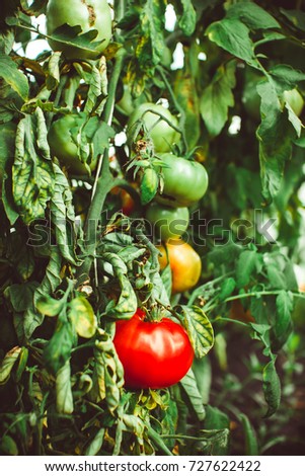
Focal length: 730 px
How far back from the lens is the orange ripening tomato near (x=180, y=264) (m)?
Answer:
0.87 meters
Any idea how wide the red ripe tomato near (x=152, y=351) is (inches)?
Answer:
3 inches
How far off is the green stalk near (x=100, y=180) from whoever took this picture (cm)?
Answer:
78 centimeters
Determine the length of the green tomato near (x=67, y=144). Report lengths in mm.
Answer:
61 millimeters
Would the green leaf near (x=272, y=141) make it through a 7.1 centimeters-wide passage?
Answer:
Yes
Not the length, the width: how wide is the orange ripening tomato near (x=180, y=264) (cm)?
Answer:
6 centimeters
